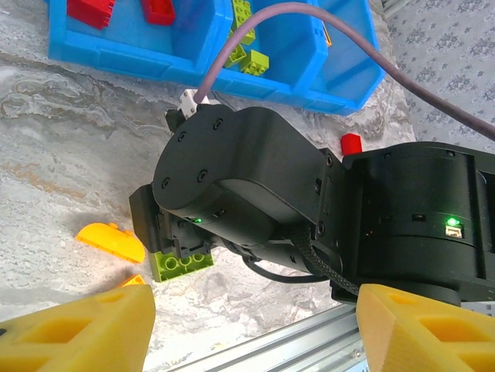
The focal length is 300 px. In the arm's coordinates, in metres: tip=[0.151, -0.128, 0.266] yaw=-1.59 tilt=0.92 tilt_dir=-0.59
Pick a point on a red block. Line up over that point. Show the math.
Red block: at (158, 11)
Going straight down, the gripper lands at: (105, 283)
Gap right in the image ≈ 0.015 m
Gap up in the image ≈ 0.323 m
Image right, in the arm's axes = (cos(yaw), sin(yaw)) = (cos(-1.59), sin(-1.59)) = (-0.019, -1.000)
Image up, in the arm's axes = (-sin(yaw), cos(yaw)) = (1.000, -0.019)
Move = gap right * image right + gap up * image up = 0.015 * (-0.019, -1.000) + 0.323 * (1.000, -0.019) = (0.323, -0.021) m
Goal = tip + move = (0.151, -0.128) + (0.323, -0.021) = (0.474, -0.149) m
Length of the move = sqrt(0.323^2 + (-0.021)^2) = 0.324 m
Already lined up (within 0.02 m)? 0.324 >= 0.02, so no
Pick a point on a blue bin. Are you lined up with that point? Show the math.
Blue bin: at (310, 75)
Going straight down, the gripper lands at: (105, 283)
Gap right in the image ≈ 0.214 m
Gap up in the image ≈ 0.275 m
Image right, in the arm's axes = (cos(yaw), sin(yaw)) = (cos(-1.59), sin(-1.59)) = (-0.019, -1.000)
Image up, in the arm's axes = (-sin(yaw), cos(yaw)) = (1.000, -0.019)
Move = gap right * image right + gap up * image up = 0.214 * (-0.019, -1.000) + 0.275 * (1.000, -0.019) = (0.271, -0.219) m
Goal = tip + move = (0.151, -0.128) + (0.271, -0.219) = (0.422, -0.347) m
Length of the move = sqrt(0.271^2 + (-0.219)^2) = 0.348 m
Lined up (within 0.02 m)? 0.348 >= 0.02, so no
